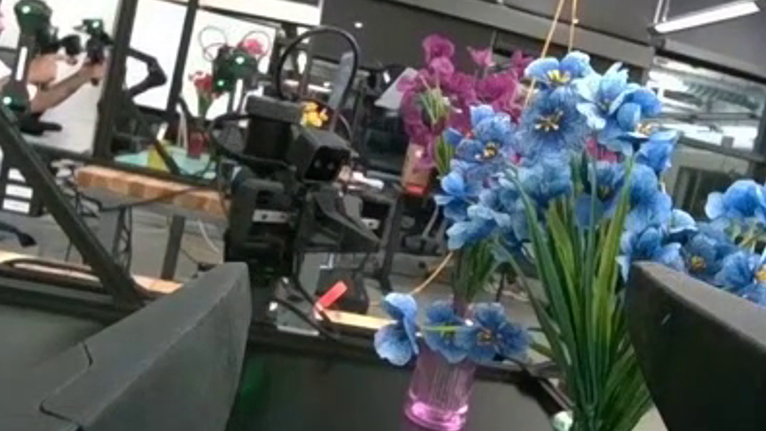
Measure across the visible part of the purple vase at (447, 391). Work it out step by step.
Physical size ~ 5.9 cm
Edge pixels: (412, 381), (468, 397)
Apparent size = sqrt((468 - 412)**2 + (397 - 381)**2) = 58 px
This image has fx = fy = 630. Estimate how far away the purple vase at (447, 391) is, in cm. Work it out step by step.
Distance from the camera = focal length * physical size / apparent size = 630 * 5.9 / 58 = 64.1 cm
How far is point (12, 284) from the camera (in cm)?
70.7
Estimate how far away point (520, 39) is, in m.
4.331
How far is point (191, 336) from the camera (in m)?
0.080
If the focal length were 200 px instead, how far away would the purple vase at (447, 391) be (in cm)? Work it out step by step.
Distance from the camera = focal length * physical size / apparent size = 200 * 5.9 / 58 = 20.3 cm
